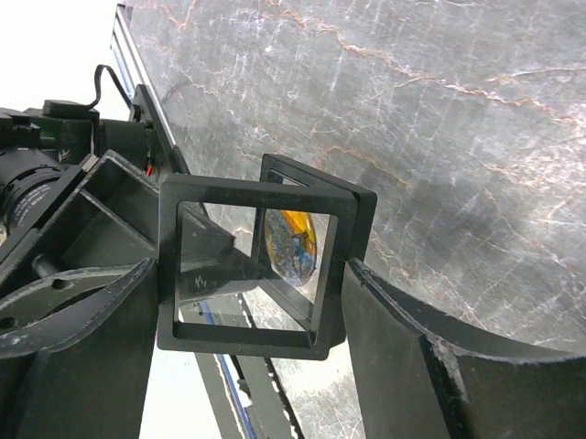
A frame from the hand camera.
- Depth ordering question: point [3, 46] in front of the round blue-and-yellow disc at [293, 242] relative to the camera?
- no
